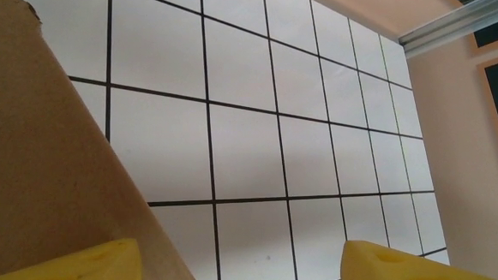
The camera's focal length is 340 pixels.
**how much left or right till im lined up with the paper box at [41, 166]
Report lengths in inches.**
2.2 in left, roughly.

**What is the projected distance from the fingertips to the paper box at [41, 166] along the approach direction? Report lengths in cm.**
About 1.2 cm, forward only.

